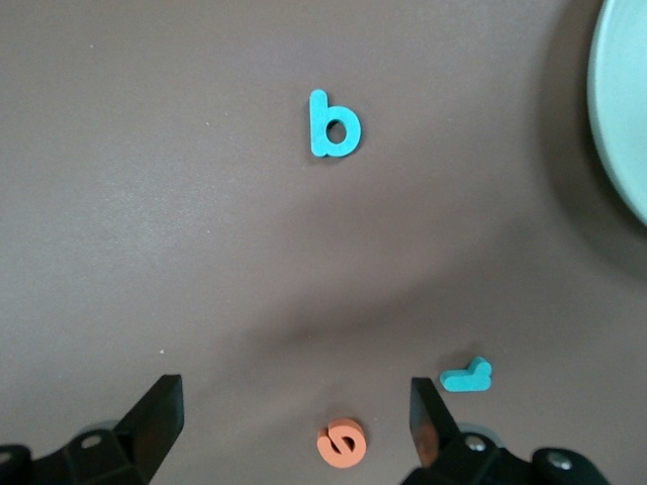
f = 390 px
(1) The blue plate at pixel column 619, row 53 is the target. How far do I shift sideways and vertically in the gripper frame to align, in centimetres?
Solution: 15.4 cm to the right, 14.9 cm up
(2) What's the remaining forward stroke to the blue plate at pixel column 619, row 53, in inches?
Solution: About 1.6 in
